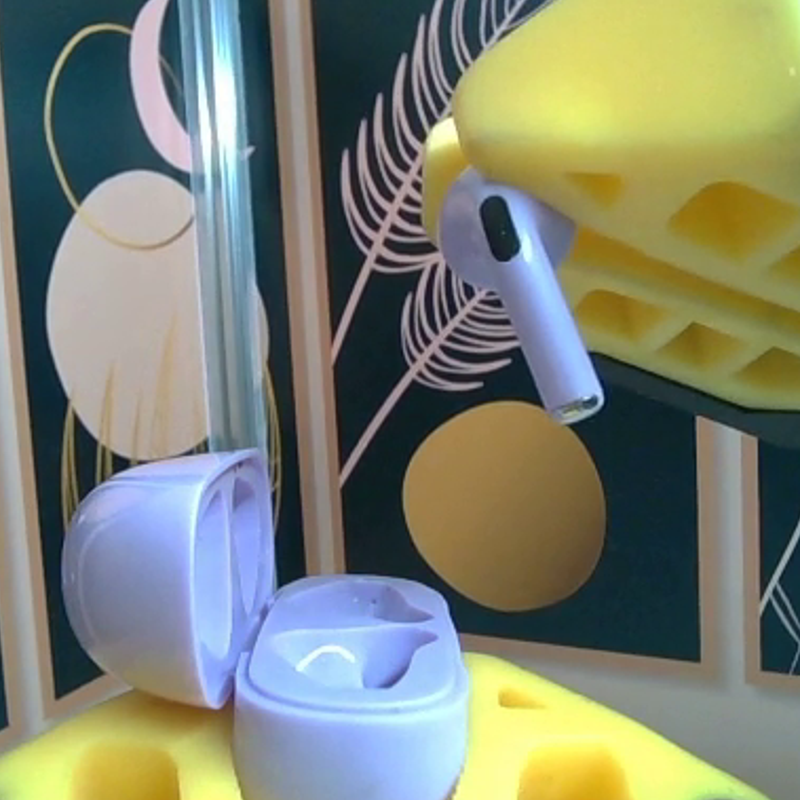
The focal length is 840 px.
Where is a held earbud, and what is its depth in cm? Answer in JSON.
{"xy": [522, 292], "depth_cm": 8.6}
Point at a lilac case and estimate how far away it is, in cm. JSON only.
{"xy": [347, 735], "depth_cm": 6.3}
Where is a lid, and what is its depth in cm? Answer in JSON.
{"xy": [163, 577], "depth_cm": 6.8}
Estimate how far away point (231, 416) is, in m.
0.802
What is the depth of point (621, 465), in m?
0.655
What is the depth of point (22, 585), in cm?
60.4
